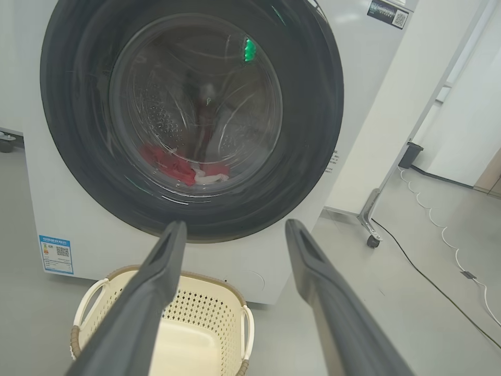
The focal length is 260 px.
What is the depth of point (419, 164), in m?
2.776
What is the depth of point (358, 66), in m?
0.394
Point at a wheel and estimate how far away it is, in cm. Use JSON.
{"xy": [4, 147], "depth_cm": 97.9}
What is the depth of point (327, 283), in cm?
7.4
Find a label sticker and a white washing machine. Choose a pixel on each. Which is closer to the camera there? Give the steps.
Label sticker: at (55, 247), depth ≈ 53.1 cm
White washing machine: at (194, 111), depth ≈ 45.5 cm
Depths: 45.5 < 53.1
Closer to the camera: white washing machine
